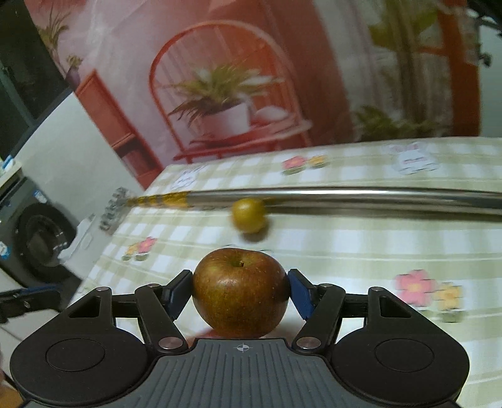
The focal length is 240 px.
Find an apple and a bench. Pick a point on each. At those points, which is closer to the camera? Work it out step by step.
Apple: pixel (241, 290), depth ≈ 11.1 cm
Bench: pixel (361, 251), depth ≈ 22.6 cm
Comparison: 11.1 < 22.6
Closer: apple
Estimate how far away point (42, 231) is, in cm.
106.7
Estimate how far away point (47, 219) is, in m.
1.079
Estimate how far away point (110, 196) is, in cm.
129.7
